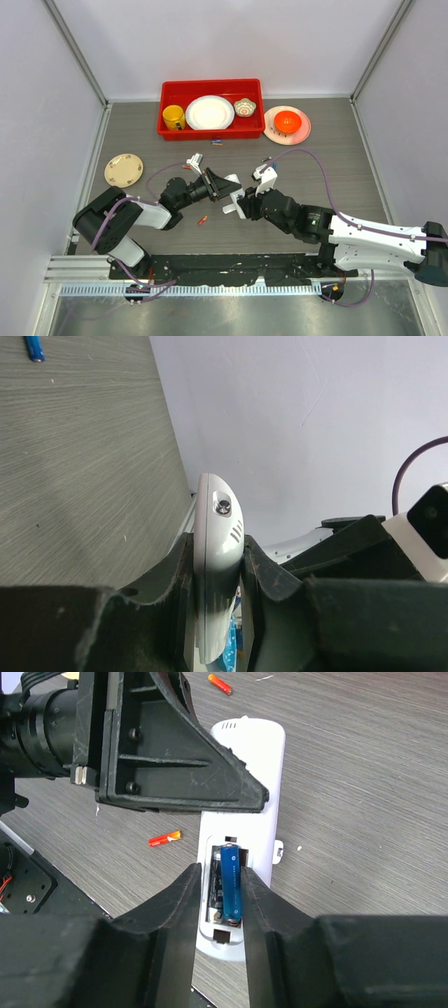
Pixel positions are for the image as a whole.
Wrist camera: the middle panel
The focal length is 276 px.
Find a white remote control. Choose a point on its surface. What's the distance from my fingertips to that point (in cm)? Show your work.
Where the fingertips would meet: pixel (218, 539), depth ~ 14.9 cm
White remote control: pixel (213, 539), depth ~ 9.3 cm
Ahead = object depth - fingertip depth = 9.3 - 14.9 = -5.6 cm
Right of the fingertips ~ 0.0 cm
Down from the fingertips ~ -0.7 cm
Straight-line distance = sqrt(ahead**2 + right**2 + down**2) = sqrt((-5.6)**2 + 0.0**2 + (-0.7)**2) = 5.6 cm
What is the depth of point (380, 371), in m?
0.60
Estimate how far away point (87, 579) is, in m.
0.28
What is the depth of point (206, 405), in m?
0.65
